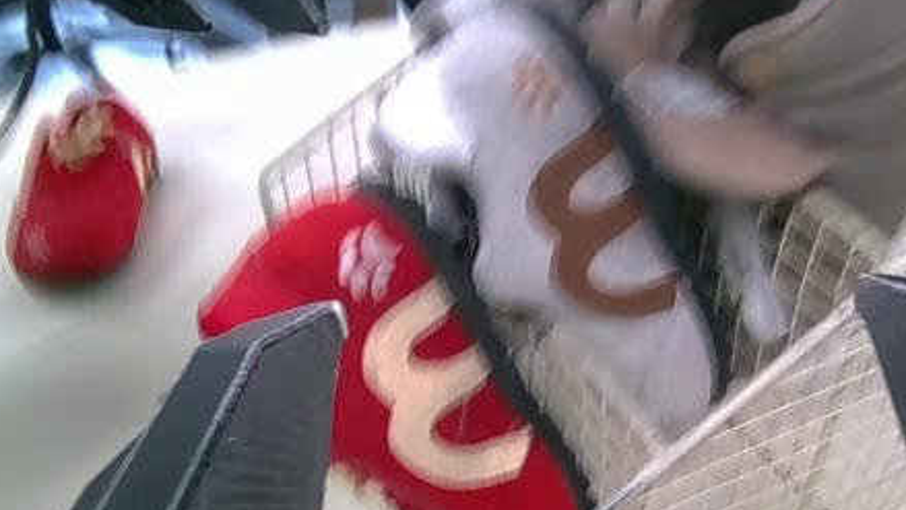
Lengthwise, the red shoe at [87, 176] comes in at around 5.0 inches.
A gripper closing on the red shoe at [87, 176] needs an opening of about 3.1 inches.
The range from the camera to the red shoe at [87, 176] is 19.3 inches.
